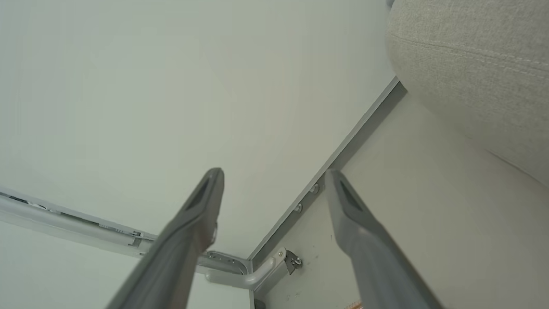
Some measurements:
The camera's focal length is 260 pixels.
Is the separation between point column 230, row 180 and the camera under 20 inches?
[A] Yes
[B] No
[B] No

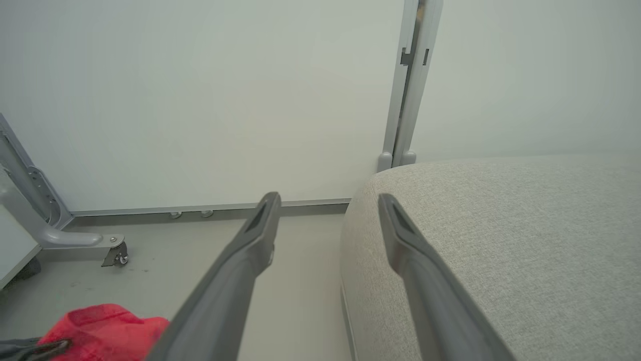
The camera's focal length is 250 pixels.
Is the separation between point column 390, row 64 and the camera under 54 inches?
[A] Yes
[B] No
[A] Yes

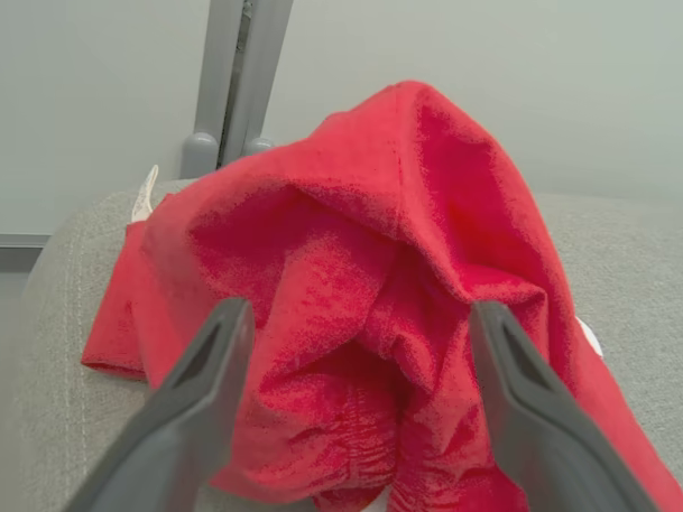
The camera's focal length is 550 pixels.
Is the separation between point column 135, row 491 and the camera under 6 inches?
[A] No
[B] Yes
[B] Yes

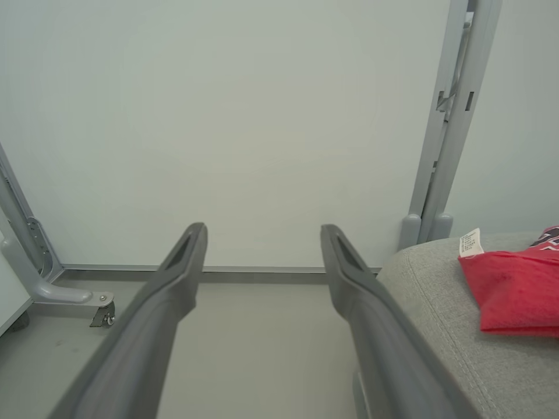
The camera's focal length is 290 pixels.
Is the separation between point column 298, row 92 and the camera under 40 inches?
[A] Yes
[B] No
[A] Yes

